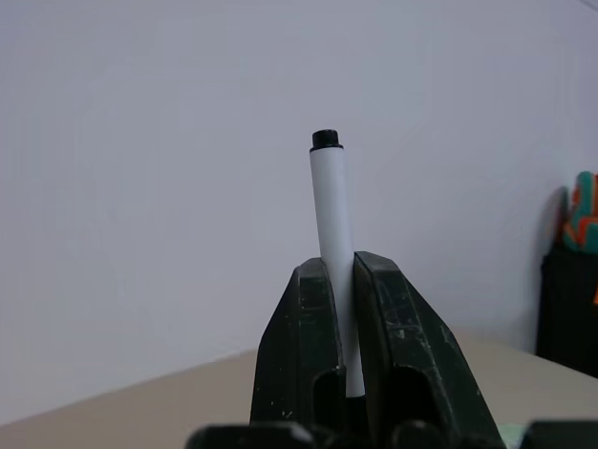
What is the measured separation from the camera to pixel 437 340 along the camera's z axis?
63 mm

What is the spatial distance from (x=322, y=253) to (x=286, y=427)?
0.05m

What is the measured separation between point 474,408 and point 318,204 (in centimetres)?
5.5

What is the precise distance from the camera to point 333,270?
9.1 centimetres

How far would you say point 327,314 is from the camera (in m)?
0.07

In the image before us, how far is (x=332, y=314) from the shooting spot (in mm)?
68

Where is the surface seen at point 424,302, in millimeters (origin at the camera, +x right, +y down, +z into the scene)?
(24, 15, 71)

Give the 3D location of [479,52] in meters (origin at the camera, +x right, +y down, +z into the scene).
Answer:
(0.400, -0.384, 0.831)

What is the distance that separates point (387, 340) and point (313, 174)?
0.156 feet

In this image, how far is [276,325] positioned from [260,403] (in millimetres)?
14

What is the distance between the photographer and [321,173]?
0.09 meters

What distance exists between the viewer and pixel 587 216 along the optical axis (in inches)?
42.02

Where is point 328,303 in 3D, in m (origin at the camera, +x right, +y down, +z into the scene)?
(0.005, 0.015, 0.070)

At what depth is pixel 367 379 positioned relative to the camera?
73mm

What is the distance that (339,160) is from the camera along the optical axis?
9.5 cm

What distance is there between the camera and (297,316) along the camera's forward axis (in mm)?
68

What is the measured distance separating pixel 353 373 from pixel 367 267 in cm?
2.6
